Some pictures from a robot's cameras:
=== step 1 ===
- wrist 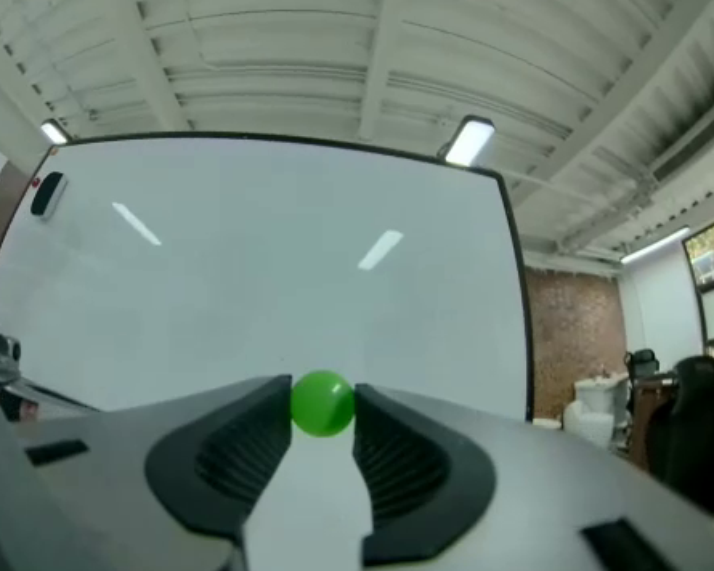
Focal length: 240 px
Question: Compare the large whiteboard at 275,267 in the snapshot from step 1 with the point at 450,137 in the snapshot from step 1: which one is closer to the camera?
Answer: the large whiteboard at 275,267 in the snapshot from step 1

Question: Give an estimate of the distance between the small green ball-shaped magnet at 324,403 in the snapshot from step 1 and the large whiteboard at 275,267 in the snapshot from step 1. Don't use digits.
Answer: two hundred seventy-nine millimetres

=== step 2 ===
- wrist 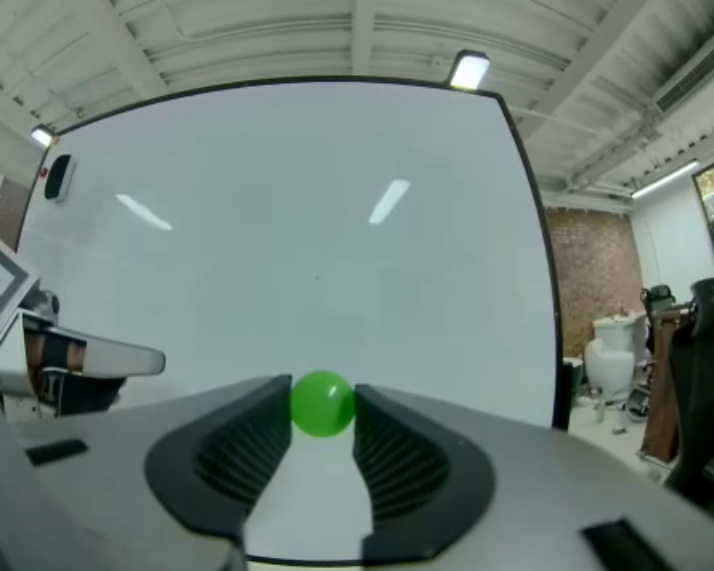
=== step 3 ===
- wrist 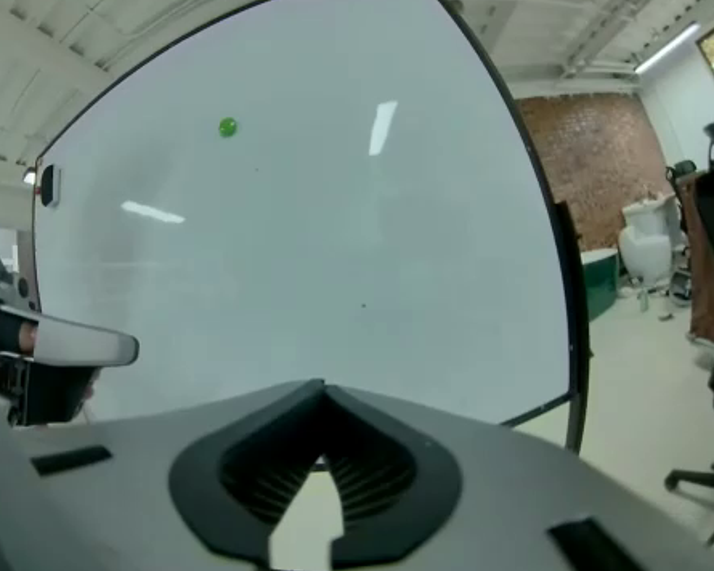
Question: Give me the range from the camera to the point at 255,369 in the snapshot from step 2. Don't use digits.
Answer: three hundred fourteen millimetres

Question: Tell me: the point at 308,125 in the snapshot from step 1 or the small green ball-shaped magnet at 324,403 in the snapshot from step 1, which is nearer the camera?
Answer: the small green ball-shaped magnet at 324,403 in the snapshot from step 1

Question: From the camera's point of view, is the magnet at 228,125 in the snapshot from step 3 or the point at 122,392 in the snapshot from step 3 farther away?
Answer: the point at 122,392 in the snapshot from step 3

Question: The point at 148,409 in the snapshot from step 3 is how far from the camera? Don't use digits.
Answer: three hundred sixty-eight millimetres

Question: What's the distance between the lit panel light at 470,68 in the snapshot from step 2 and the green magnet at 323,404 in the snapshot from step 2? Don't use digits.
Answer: one thousand six hundred sixty-nine millimetres

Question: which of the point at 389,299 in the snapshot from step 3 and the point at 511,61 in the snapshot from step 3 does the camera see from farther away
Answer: the point at 511,61 in the snapshot from step 3

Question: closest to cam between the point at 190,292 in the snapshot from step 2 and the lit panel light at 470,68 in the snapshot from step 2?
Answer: the point at 190,292 in the snapshot from step 2

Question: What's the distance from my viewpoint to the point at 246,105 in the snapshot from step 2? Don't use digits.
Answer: three hundred fifty-six millimetres

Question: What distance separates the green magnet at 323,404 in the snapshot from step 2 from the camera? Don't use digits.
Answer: one hundred three millimetres

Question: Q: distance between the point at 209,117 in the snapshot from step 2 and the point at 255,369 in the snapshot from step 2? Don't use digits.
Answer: four hundred sixty-one millimetres

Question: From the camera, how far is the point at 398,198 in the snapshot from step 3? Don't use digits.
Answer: three hundred twenty millimetres

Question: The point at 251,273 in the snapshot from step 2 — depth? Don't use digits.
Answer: three hundred twenty-seven millimetres

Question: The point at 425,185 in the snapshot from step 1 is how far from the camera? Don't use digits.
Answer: four hundred forty-six millimetres

